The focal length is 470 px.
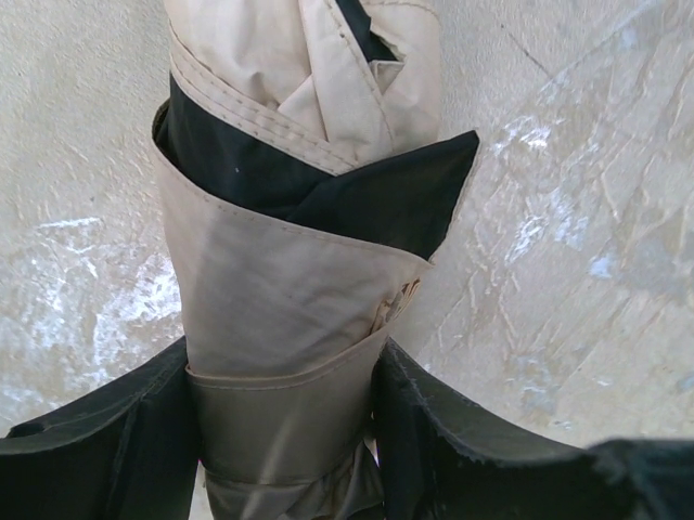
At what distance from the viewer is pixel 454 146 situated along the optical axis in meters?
0.099

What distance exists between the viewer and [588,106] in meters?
0.143

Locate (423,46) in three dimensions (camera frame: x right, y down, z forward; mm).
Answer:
(15, -43, 95)

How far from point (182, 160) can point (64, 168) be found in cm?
8.0

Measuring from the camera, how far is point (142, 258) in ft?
0.494

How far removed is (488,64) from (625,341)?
103 mm

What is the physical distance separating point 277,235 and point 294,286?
1.1 cm

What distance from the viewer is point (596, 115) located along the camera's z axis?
0.143 m

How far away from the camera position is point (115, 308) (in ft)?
0.508

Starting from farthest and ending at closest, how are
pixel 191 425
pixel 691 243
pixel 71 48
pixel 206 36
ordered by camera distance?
pixel 691 243
pixel 71 48
pixel 191 425
pixel 206 36

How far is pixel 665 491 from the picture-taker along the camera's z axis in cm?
3.3

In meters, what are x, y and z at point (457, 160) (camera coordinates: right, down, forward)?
(0.023, -0.021, 0.101)

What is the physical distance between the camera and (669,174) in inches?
5.85

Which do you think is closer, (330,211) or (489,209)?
(330,211)

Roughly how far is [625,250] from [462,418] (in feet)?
0.345

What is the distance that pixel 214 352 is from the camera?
0.101 meters

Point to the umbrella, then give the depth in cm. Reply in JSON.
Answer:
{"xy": [284, 293], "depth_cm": 9.3}

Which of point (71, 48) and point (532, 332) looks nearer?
point (71, 48)
